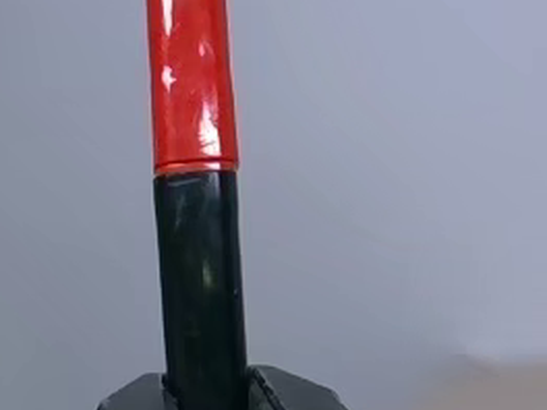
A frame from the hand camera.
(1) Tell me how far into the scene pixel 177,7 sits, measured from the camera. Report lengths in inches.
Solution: ~4.1 inches
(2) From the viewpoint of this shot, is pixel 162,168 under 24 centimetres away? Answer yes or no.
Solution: yes
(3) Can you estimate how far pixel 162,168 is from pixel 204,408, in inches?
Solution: ~1.2 inches
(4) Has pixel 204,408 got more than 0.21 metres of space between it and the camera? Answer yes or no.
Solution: no
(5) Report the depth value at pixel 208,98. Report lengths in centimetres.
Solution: ~10.1 centimetres
